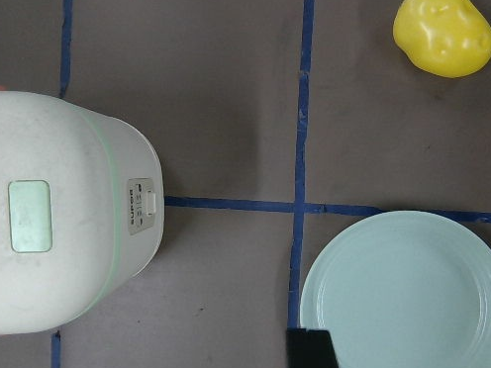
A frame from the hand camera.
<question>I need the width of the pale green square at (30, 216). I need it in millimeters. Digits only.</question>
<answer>25</answer>
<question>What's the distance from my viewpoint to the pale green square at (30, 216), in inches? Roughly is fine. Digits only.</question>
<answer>11</answer>
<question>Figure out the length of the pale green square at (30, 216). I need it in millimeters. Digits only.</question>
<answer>45</answer>
